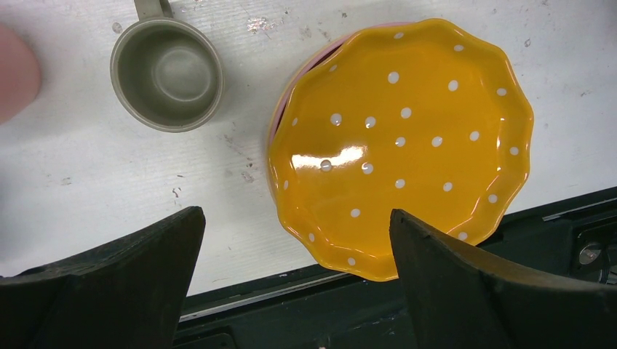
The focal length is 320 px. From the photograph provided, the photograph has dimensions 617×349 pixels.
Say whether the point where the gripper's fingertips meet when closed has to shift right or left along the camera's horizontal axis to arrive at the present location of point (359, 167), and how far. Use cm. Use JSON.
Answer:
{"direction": "right", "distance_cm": 4.5}

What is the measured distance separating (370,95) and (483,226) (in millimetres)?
145

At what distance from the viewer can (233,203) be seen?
28.3 centimetres

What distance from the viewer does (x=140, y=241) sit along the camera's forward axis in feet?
0.321

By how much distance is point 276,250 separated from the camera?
30.8 centimetres

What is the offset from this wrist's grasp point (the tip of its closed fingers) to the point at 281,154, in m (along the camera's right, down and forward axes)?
(-0.012, -0.034, 0.074)

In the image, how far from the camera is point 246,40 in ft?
0.782

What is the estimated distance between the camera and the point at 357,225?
0.258m

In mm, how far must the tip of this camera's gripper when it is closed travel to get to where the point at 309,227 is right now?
100

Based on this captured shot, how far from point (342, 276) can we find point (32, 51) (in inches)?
12.69

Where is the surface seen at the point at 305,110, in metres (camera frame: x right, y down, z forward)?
(-0.001, -0.047, 0.219)

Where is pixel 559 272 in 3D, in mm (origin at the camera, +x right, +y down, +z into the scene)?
(318, 118, 392)

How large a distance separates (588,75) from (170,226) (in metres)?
0.392

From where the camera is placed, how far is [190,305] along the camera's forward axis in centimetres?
31.5

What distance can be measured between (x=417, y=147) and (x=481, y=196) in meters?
0.074

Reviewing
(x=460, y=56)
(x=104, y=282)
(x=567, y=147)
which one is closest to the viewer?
(x=104, y=282)

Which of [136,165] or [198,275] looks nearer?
[136,165]

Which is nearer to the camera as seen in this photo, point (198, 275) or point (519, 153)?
point (519, 153)

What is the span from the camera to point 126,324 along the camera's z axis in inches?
3.40

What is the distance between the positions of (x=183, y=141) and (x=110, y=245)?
17.3 centimetres

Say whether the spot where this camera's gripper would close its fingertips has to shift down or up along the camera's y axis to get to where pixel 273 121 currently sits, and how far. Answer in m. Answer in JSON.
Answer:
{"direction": "up", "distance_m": 0.058}

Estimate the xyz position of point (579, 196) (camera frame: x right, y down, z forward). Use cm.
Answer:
(31.3, 2.1, 35.6)

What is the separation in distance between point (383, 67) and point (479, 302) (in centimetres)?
17.8

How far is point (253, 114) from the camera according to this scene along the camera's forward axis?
25.9 centimetres

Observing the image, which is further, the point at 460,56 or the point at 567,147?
the point at 567,147

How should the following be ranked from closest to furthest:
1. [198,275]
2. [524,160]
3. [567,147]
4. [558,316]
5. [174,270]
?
[558,316] < [174,270] < [524,160] < [198,275] < [567,147]

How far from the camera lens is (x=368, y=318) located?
0.360 m
